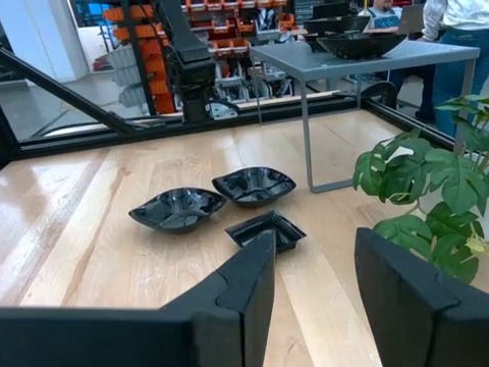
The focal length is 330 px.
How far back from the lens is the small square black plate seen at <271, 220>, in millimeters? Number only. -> 360
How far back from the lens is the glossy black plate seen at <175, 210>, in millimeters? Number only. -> 379
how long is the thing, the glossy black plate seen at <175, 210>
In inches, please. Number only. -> 3.8
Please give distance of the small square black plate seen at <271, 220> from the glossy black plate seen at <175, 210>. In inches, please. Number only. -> 4.4
